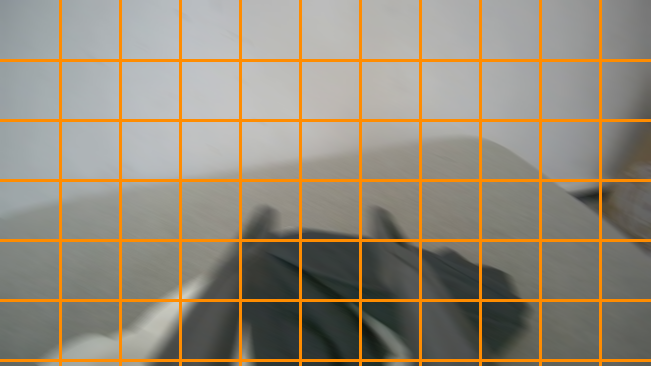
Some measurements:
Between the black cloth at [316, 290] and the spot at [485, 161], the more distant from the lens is the spot at [485, 161].
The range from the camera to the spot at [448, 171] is 36.9 cm.
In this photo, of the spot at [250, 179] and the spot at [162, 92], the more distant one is the spot at [162, 92].
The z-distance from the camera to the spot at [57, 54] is 44.6 cm.
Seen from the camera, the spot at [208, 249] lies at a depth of 29.2 cm.
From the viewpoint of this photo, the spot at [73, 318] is 24.1 cm away.
